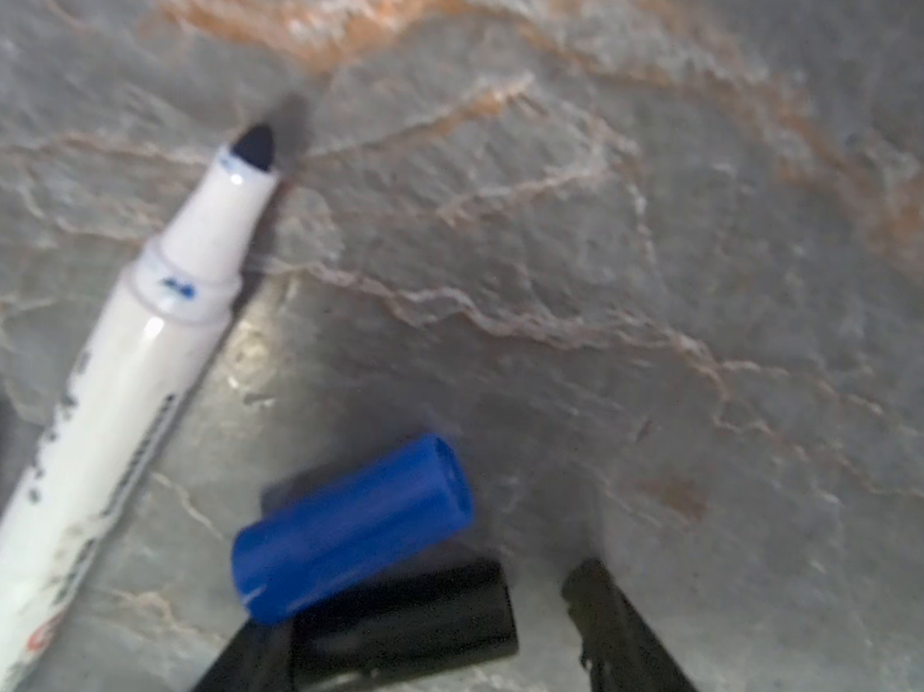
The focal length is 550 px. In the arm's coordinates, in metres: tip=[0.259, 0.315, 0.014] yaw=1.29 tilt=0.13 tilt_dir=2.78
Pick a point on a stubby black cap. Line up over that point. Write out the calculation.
Stubby black cap: at (408, 626)
Where the gripper would land: (439, 618)
Gap right in the picture ≈ -0.006 m
Gap up in the picture ≈ 0.005 m
Picture right, in the arm's axes = (cos(yaw), sin(yaw)) = (cos(1.29), sin(1.29)) = (0.277, 0.961)
Picture up, in the arm's axes = (-sin(yaw), cos(yaw)) = (-0.961, 0.277)
Move = gap right × picture right + gap up × picture up = -0.006 × (0.277, 0.961) + 0.005 × (-0.961, 0.277) = (-0.006, -0.004) m
New position = tip + move = (0.259, 0.315) + (-0.006, -0.004) = (0.253, 0.311) m
Length of the move = √((-0.006)² + (-0.004)²) = 0.007 m
Lined up before the move (within 0.02 m)? 0.007 < 0.02, so yes
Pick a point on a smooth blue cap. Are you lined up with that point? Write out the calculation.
Smooth blue cap: at (350, 527)
Where the gripper would land: (439, 618)
Gap right in the picture ≈ -0.013 m
Gap up in the picture ≈ 0.023 m
Picture right, in the arm's axes = (cos(yaw), sin(yaw)) = (cos(1.29), sin(1.29)) = (0.277, 0.961)
Picture up, in the arm's axes = (-sin(yaw), cos(yaw)) = (-0.961, 0.277)
Move = gap right × picture right + gap up × picture up = -0.013 × (0.277, 0.961) + 0.023 × (-0.961, 0.277) = (-0.026, -0.006) m
New position = tip + move = (0.259, 0.315) + (-0.026, -0.006) = (0.233, 0.309) m
Length of the move = √((-0.026)² + (-0.006)²) = 0.027 m
Lined up (within 0.02 m)? 0.027 ≥ 0.02, so no
